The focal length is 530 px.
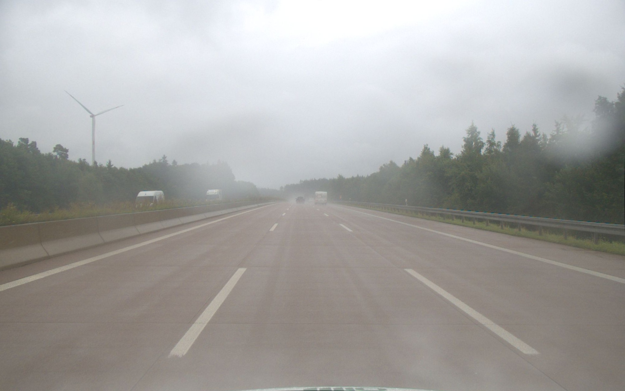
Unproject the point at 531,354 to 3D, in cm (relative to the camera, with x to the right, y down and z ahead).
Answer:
(214, 154, 525)

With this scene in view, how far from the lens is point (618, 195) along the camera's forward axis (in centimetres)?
3974

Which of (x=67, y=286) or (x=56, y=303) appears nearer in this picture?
(x=56, y=303)

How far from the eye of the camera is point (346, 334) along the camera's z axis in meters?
5.90

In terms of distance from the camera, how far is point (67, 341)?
5.49 m

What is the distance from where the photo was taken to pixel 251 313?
22.7 feet

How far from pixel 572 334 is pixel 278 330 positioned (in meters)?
3.29

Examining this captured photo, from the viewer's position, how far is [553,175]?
2267 inches

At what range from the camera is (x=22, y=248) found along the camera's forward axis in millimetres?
11157

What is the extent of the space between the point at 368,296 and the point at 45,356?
4.52 m

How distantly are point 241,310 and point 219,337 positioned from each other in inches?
55.8

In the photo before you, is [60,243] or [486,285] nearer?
[486,285]

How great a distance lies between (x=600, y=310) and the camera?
23.7 feet

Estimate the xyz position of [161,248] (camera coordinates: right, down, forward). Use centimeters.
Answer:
(-443, 151, 1490)

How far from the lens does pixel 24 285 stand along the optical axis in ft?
28.7

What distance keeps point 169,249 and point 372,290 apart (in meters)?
7.88

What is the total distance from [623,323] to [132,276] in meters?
7.93

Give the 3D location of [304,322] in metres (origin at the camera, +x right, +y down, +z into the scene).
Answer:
(-0.16, 1.51, 6.39)

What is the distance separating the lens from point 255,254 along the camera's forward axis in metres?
13.7

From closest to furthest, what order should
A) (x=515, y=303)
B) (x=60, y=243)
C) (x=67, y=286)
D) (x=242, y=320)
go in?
(x=242, y=320) < (x=515, y=303) < (x=67, y=286) < (x=60, y=243)

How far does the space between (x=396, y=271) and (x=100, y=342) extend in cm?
662

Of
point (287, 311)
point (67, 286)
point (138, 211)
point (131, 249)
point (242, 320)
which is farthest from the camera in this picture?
point (138, 211)

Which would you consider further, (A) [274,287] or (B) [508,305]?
(A) [274,287]
